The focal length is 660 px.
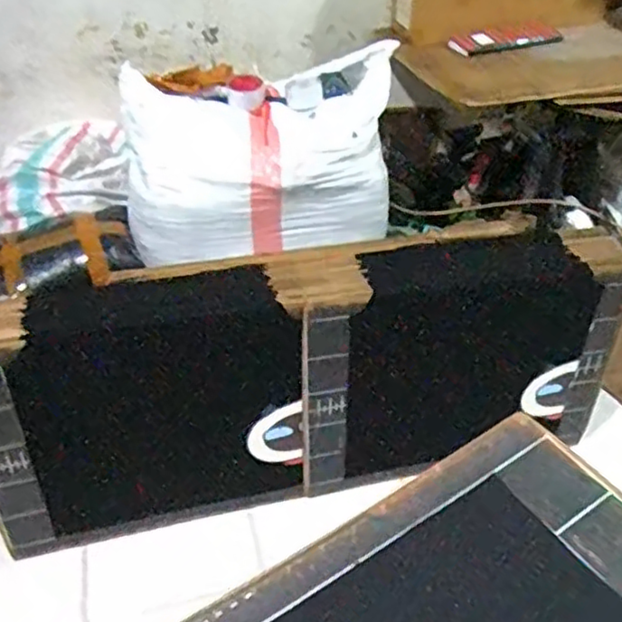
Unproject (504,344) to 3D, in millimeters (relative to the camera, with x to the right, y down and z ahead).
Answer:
(486, 85, 1661)

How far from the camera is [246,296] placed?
1.49 meters

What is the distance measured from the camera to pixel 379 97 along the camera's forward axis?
146.0 centimetres

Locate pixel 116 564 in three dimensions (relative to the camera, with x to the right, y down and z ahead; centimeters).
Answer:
(-47.9, 62.3, 162.0)

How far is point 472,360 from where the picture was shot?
1.68 meters

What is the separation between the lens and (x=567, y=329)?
5.359 ft

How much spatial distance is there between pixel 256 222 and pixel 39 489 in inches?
30.66

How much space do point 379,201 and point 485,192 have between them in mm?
583

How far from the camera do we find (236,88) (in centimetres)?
143.4

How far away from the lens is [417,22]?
1904 millimetres

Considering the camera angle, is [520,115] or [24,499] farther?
[520,115]

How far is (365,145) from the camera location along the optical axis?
4.674ft

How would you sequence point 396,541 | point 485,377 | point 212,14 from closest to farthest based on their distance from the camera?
1. point 396,541
2. point 485,377
3. point 212,14

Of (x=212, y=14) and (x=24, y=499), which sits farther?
(x=212, y=14)

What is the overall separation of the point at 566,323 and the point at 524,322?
0.10 meters

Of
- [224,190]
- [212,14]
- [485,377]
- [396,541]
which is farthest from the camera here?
[212,14]

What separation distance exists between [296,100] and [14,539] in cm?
119.3

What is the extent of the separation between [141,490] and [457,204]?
1216mm

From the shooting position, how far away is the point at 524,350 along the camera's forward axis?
65.57 inches

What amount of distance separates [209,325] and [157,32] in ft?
3.02

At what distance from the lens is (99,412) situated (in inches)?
60.81

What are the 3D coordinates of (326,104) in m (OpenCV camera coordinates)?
(0.035, -0.458, 1.461)

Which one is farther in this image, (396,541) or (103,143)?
(103,143)
